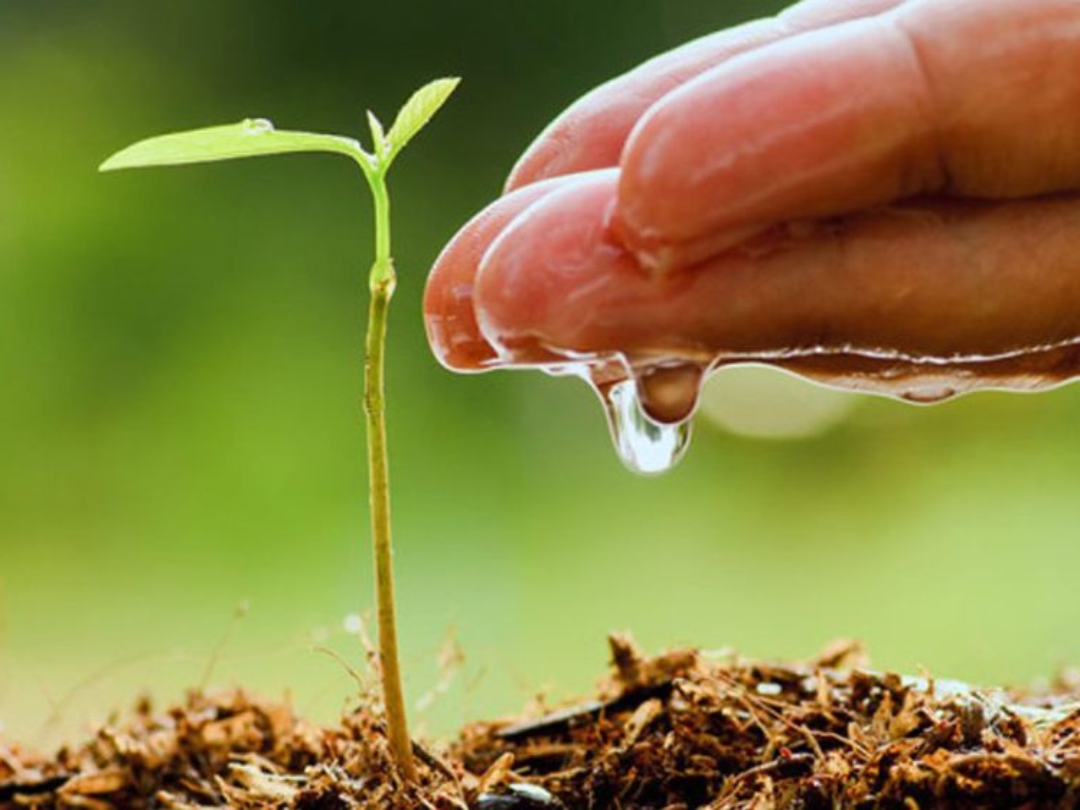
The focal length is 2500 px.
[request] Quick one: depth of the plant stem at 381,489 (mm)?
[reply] approximately 219 mm
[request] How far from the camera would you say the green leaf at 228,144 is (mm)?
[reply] approximately 217 mm
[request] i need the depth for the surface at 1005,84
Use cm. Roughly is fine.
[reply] approximately 21 cm
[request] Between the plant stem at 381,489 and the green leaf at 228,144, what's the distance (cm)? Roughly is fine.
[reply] approximately 3 cm
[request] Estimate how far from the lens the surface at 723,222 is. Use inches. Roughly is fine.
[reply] approximately 8 in
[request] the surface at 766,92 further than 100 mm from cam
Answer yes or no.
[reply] yes
